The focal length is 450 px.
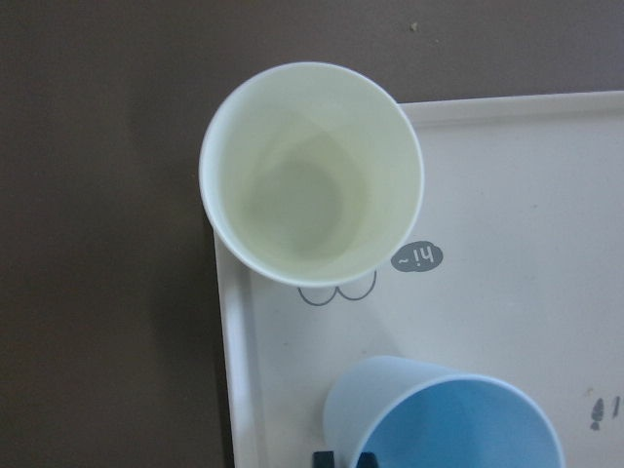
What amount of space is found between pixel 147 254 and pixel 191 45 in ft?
0.368

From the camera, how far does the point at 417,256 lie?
0.244 meters

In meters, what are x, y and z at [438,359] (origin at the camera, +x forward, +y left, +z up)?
(0.241, -0.067, -0.065)

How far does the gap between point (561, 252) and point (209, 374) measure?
0.661 feet

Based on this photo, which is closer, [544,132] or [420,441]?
[420,441]

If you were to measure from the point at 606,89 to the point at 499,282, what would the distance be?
0.132 m

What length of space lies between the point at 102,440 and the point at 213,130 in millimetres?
166

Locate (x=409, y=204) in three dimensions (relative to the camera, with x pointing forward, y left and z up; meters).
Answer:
(0.165, -0.035, 0.012)

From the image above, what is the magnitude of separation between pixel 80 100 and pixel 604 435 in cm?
33.1

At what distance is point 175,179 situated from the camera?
0.764 feet

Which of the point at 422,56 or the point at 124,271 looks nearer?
the point at 124,271

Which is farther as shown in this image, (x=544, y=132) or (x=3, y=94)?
(x=544, y=132)

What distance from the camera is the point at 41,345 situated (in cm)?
22.0

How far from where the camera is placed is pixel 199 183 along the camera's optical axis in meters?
0.234

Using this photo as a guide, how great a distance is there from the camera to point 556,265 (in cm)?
25.2

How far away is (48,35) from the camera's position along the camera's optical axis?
0.758ft

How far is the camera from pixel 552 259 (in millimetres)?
252

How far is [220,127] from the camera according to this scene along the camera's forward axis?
6.21 inches

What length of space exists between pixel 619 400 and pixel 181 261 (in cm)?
25.0

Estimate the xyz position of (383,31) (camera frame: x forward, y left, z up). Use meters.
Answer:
(0.251, -0.039, 0.114)

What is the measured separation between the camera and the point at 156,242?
23.0 centimetres
